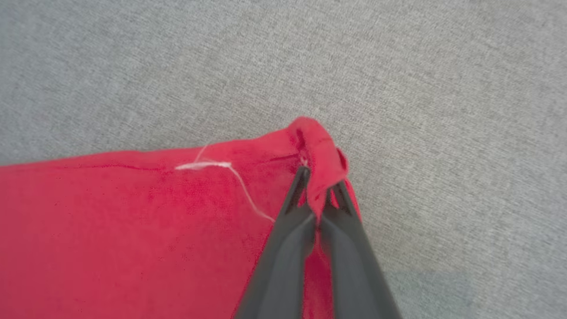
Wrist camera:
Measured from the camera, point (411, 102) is 0.13 m away.
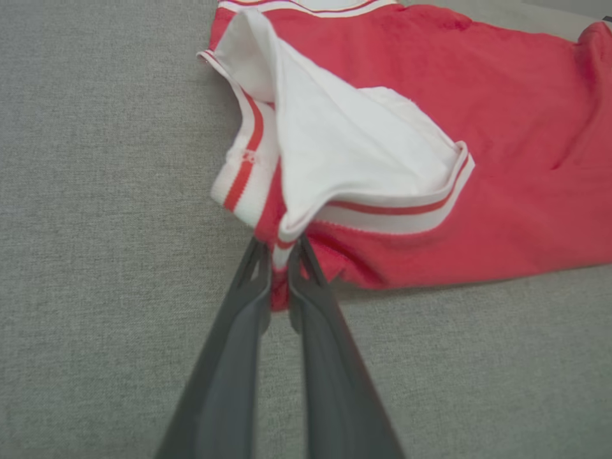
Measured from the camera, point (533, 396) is 0.18 m away.
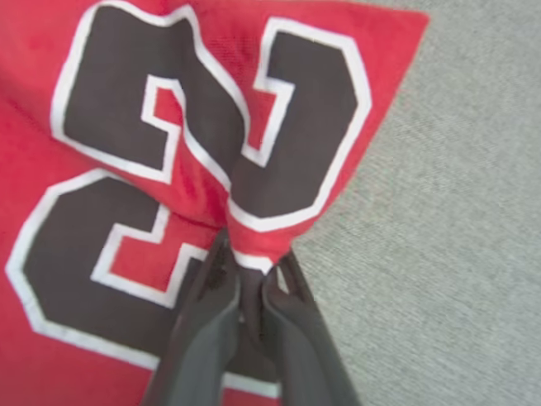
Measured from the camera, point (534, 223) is 0.17 m away.
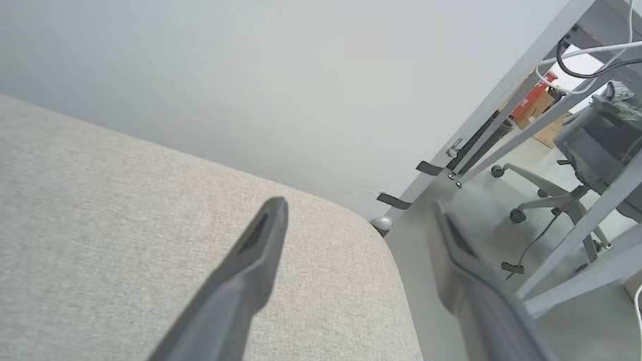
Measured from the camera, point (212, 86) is 0.45 m away.
